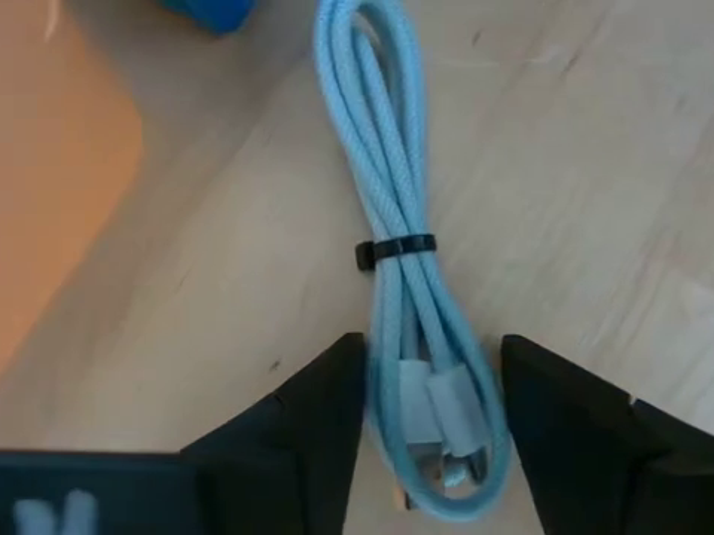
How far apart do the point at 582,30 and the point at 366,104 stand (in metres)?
0.06

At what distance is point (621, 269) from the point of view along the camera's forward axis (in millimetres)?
106

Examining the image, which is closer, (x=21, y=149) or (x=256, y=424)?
(x=256, y=424)

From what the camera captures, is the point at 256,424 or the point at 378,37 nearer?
the point at 256,424

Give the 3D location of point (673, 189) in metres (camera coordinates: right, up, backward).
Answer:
(0.073, 0.018, -0.108)

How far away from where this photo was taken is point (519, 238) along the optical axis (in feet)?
0.35

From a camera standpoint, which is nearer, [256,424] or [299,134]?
[256,424]

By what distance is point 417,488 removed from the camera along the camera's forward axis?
90 mm

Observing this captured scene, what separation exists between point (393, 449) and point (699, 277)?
79mm

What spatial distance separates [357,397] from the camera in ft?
0.30

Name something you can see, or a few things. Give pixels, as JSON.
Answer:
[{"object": "thin black tie", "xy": [394, 248]}]

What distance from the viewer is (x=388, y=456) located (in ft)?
0.30

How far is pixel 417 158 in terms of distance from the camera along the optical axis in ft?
0.33

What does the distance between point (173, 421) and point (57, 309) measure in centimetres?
3.6

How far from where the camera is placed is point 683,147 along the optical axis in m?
0.11

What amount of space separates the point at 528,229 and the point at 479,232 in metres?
0.01

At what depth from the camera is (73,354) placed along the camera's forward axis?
0.354 feet

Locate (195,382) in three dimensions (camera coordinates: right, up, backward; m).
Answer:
(-0.035, -0.025, -0.106)
